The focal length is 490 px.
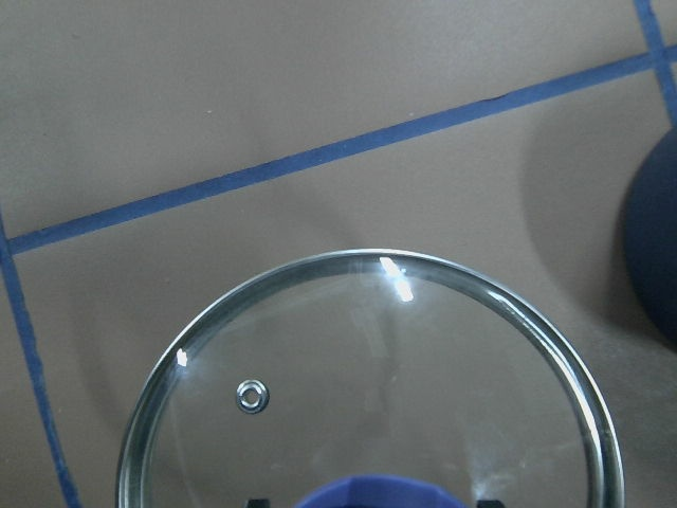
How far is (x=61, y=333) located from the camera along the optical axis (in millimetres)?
294

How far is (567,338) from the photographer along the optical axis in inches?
11.12

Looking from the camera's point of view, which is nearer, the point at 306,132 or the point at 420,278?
the point at 420,278

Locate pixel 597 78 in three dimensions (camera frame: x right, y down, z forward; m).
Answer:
(0.148, -0.102, 0.282)

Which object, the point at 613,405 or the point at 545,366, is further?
the point at 613,405

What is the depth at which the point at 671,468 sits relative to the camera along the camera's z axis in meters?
0.280

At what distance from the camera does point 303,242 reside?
28.8cm

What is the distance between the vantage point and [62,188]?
29.4cm

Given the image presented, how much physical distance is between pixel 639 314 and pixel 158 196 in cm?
28.8

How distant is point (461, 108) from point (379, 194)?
6.9cm

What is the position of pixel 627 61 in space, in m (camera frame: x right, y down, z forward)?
(0.166, -0.112, 0.281)

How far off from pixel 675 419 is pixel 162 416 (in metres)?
0.277

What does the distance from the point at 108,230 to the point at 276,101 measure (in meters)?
0.126

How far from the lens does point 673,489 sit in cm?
27.9

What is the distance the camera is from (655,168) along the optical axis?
0.870ft

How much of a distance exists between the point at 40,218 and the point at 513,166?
0.922 ft

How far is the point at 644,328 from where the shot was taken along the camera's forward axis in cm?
28.0

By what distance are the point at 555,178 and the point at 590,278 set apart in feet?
0.200

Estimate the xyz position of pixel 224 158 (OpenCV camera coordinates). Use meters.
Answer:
(-0.067, -0.058, 0.290)

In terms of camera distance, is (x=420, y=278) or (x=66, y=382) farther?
(x=66, y=382)

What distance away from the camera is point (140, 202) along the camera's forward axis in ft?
0.959
